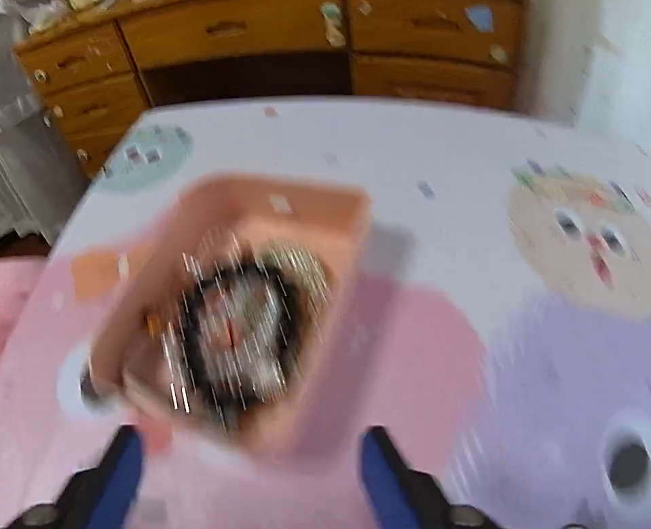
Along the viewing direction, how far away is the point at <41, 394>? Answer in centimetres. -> 24.2 centimetres
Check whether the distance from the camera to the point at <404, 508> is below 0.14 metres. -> yep
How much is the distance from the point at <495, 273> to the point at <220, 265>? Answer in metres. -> 0.190 metres
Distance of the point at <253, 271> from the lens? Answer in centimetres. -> 25.7 centimetres
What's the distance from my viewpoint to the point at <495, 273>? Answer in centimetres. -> 28.3 centimetres
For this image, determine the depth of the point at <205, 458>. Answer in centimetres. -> 21.4 centimetres
